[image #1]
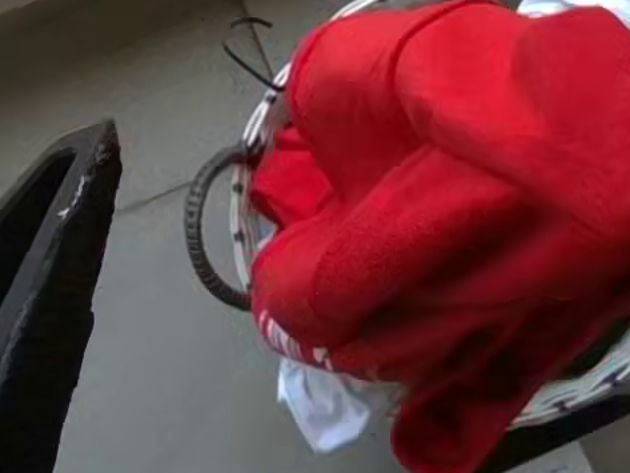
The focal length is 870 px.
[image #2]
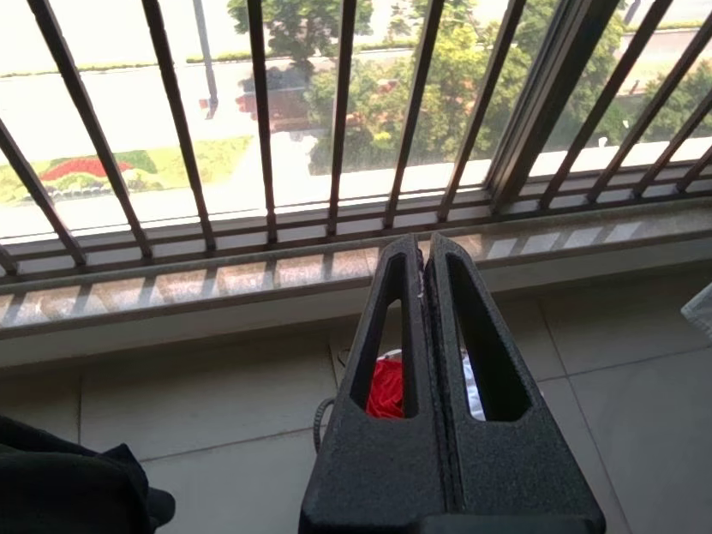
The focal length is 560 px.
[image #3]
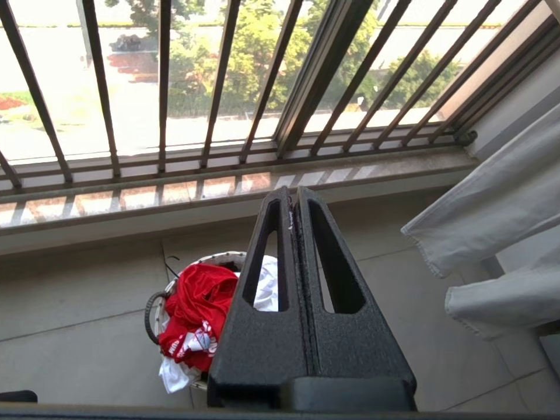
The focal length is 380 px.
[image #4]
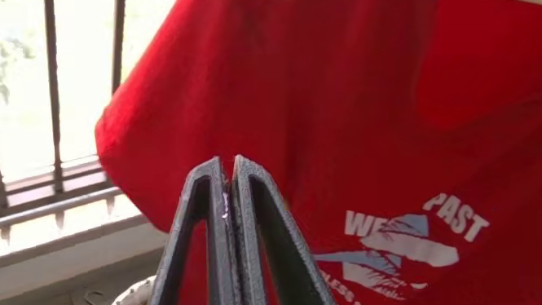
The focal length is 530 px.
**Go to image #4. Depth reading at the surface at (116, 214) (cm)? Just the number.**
128.7

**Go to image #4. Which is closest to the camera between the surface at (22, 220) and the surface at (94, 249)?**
surface at (22, 220)

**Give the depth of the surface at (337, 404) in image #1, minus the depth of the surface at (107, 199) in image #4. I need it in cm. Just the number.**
-62.9

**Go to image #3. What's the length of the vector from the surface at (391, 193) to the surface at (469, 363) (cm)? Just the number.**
74.4

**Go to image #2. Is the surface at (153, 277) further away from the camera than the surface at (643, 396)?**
no

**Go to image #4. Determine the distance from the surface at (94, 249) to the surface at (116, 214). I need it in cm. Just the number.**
14.0

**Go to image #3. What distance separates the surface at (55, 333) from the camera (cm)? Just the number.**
118.3

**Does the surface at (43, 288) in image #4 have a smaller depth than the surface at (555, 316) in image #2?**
yes

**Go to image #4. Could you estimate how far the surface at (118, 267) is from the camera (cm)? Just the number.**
146.0

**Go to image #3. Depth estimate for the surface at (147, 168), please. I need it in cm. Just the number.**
115.7

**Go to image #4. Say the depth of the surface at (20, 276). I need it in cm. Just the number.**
123.4

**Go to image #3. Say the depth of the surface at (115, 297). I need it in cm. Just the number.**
128.2

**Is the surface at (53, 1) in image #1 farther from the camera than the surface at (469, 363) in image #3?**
no

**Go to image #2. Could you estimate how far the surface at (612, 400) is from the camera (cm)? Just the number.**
146.2

